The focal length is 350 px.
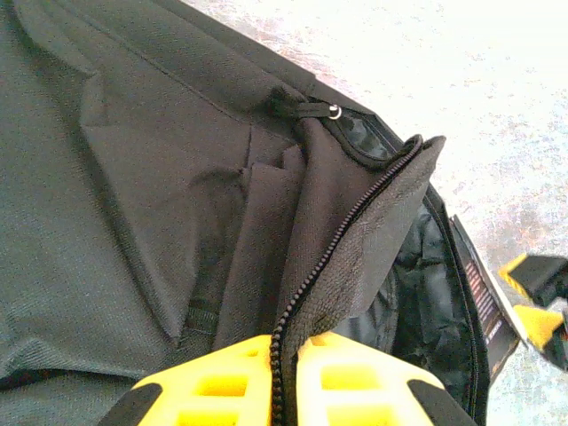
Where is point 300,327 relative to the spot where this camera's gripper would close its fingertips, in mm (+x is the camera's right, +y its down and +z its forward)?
(3, -10, -16)

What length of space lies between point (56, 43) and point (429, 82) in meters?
0.390

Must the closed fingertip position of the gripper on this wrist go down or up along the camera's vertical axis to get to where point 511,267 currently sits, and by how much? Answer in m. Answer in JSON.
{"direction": "down", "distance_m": 0.029}

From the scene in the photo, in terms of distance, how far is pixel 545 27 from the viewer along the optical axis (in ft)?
1.558

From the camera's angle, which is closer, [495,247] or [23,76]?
[23,76]

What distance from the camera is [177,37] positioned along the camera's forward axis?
26.0 centimetres

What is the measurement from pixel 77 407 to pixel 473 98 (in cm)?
52.7

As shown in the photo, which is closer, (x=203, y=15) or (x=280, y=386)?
(x=280, y=386)

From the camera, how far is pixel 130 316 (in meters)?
0.211

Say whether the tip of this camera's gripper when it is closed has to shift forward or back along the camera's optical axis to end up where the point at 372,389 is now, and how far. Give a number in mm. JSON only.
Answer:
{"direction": "back", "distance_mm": 24}

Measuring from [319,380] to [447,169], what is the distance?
1.393ft

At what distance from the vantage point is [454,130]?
44.0cm

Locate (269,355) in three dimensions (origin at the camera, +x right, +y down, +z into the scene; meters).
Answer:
(-0.002, 0.031, 0.075)

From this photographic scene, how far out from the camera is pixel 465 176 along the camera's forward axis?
443 millimetres

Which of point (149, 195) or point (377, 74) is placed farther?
point (377, 74)

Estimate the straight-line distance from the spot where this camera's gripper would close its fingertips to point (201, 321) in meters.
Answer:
0.145

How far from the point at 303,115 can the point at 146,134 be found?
123 millimetres

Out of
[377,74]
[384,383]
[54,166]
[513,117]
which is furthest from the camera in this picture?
[513,117]

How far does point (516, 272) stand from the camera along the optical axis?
397 millimetres

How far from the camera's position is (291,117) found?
0.965ft

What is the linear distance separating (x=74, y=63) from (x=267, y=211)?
17.1 cm

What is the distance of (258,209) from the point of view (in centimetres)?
24.6

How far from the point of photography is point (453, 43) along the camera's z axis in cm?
45.1

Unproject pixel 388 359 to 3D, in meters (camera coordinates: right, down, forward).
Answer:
(0.022, 0.030, 0.071)

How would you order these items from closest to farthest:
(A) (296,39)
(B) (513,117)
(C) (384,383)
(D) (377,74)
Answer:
(C) (384,383) → (A) (296,39) → (D) (377,74) → (B) (513,117)

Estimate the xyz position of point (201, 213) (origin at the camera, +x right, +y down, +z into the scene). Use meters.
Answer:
(-0.056, 0.000, 0.250)
